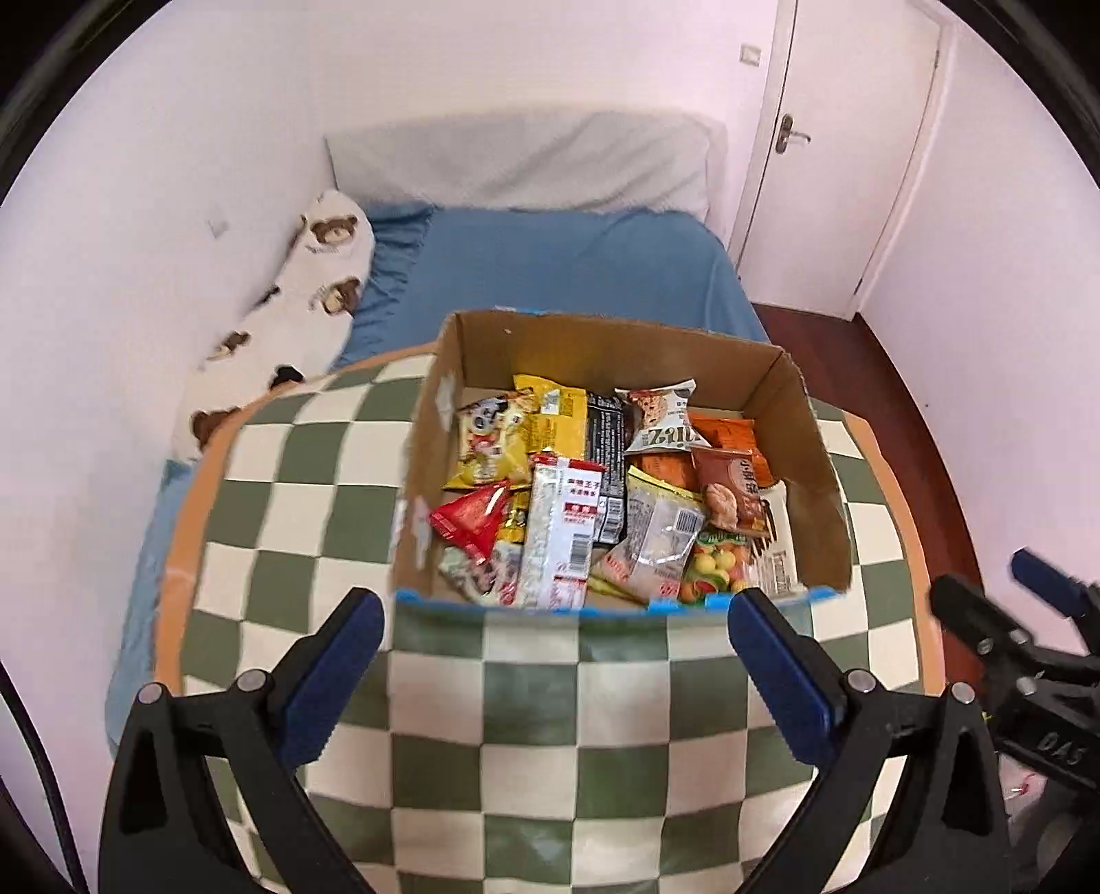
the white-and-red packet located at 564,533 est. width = 5.3 cm.
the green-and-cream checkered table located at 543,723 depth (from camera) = 29.3 cm.
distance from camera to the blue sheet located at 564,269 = 115.2 cm.
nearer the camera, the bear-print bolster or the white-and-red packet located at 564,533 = The white-and-red packet.
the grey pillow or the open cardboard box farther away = The grey pillow.
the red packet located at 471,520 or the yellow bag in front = The red packet.
